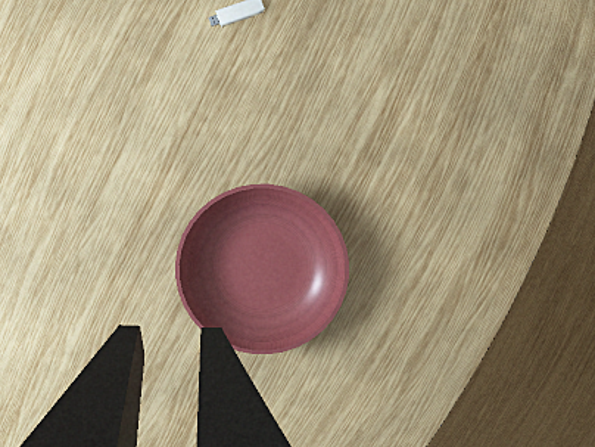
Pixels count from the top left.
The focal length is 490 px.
fingertip aim correction toward the plug (cm): 2.5 to the right, 0.3 up
the spot at [365, 388] along-axis distance ahead of gripper (cm): 13.6
Wrist image vertical direction from the gripper axis for the spot at [365, 388]: down
